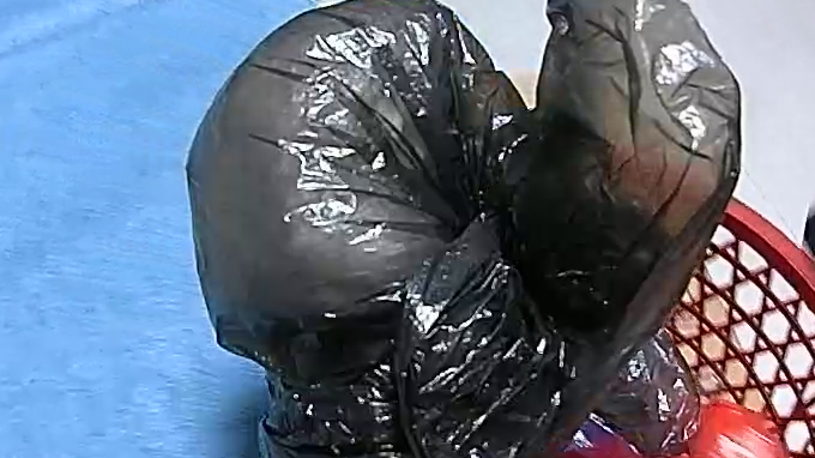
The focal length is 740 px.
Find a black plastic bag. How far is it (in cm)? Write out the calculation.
Location: (442, 266)
Edge pixels: (196, 239), (605, 393)
Size in pixels = √((605 − 196)² + (393 − 239)²) = 437 px
True size ≈ 6.0 cm
Depth = focal length × true size / size in pixels = 740 × 6.0 / 437 = 10.2 cm
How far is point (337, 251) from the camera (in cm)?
9.1
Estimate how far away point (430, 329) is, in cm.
9.1
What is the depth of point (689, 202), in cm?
7.9
